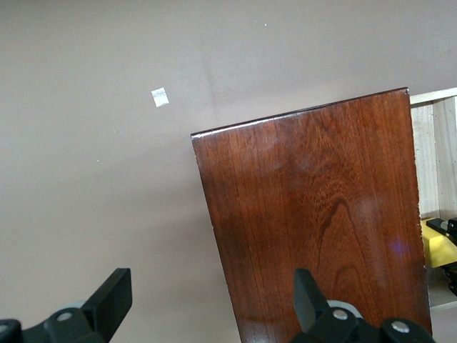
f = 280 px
- how far till the fingertips are even with the small white scrap at pixel (159, 94)
I need it in cm. Leave out the unit.
= 35.5
- Shift the hand to face the small white scrap at pixel (159, 94): how much over and up or down (cm)?
= 12.0 left / 17.7 up
- Side of the yellow block with respect to the end effector: left or right?
= right
- Tell me the along-axis distance from the gripper's tips to the yellow block. I need it in cm. Leave out the unit.
= 22.9
